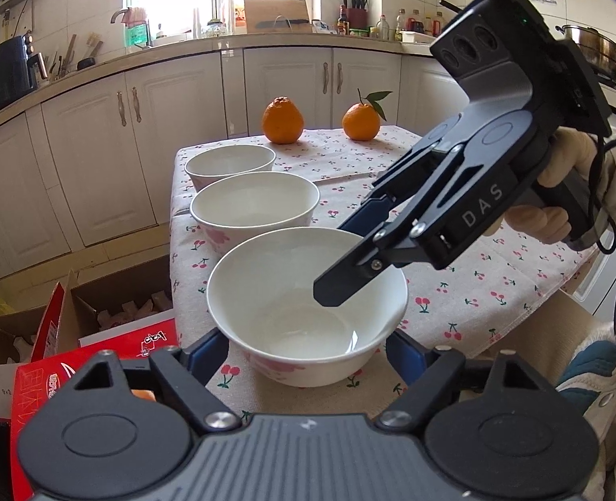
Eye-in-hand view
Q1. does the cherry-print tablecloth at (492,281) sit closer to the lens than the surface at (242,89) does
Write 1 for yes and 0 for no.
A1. 1

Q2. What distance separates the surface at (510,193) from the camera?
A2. Depth: 9.3cm.

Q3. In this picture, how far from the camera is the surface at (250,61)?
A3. Maybe 98.7cm.

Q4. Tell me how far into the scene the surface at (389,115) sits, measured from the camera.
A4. It's roughly 136.6cm from the lens.

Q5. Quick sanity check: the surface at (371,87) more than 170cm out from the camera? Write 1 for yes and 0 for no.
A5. 0

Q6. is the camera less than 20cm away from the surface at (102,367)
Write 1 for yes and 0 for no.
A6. 1

